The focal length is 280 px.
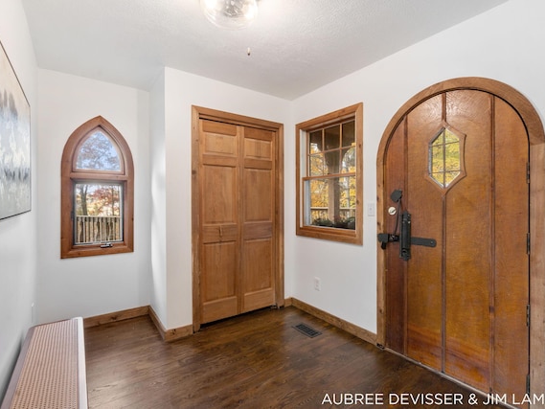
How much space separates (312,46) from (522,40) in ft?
4.70

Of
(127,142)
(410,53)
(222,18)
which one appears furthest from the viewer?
(127,142)

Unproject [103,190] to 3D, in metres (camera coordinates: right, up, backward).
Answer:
(-1.90, 0.16, -3.25)

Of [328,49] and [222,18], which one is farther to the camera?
[328,49]

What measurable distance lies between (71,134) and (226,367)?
2.78 metres

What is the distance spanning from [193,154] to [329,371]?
2.33 metres

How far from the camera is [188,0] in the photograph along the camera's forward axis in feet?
6.02

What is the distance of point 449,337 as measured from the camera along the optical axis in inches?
80.8

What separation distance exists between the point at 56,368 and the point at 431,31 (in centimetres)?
332

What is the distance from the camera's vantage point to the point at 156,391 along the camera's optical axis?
2008 millimetres

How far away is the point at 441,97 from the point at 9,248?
9.92 feet

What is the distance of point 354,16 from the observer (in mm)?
1966

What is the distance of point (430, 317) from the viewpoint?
2.17 m

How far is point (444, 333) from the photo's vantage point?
2078mm

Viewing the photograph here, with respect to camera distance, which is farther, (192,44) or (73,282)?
(73,282)

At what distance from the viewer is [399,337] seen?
93.3 inches

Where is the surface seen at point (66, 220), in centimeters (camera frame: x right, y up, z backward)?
(-214, -17, -300)

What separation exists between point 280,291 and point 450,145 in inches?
97.3

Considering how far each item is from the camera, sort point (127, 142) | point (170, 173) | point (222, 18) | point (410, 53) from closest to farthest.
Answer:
point (222, 18), point (410, 53), point (170, 173), point (127, 142)

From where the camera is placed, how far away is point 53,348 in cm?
180

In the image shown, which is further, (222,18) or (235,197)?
(235,197)

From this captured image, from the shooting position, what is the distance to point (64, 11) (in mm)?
1994

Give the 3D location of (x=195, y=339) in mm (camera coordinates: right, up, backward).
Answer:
(-742, -1317, -2757)
